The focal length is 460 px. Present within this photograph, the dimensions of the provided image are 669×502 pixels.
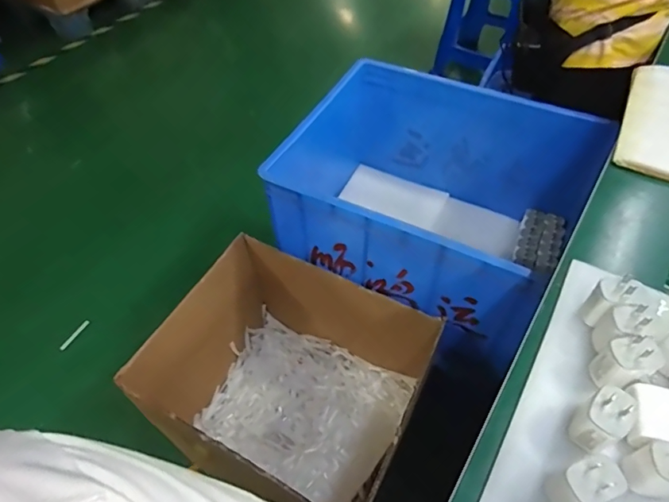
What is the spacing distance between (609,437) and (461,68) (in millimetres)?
1977

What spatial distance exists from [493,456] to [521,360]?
10.0 centimetres

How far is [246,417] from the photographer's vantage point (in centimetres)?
106.1

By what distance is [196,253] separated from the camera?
1.709 m

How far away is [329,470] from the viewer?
38.71 inches

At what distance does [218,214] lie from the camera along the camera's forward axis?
172.1 cm

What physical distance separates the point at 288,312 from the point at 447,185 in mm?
479

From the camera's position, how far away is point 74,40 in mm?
2219

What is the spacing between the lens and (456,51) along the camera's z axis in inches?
77.42

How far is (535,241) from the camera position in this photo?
94.8cm

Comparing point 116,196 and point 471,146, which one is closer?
point 471,146

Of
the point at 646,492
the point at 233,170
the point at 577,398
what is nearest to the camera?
the point at 646,492

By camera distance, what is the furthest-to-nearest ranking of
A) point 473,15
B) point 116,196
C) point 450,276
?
point 473,15 > point 116,196 > point 450,276

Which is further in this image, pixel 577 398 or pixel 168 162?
pixel 168 162

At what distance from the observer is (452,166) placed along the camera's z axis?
3.436ft

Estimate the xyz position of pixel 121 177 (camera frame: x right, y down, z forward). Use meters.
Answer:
(-0.711, -0.246, 1.536)

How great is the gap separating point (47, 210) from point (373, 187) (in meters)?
1.082

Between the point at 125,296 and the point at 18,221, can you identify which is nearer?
the point at 18,221

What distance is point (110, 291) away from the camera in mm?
1585

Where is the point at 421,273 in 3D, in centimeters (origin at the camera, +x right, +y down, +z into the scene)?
(14.3, 3.7, 75.3)

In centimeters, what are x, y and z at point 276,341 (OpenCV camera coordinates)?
(-14.6, 22.8, 115.1)

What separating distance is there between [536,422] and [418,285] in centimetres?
39.6

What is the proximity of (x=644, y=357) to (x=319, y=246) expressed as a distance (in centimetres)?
55.2
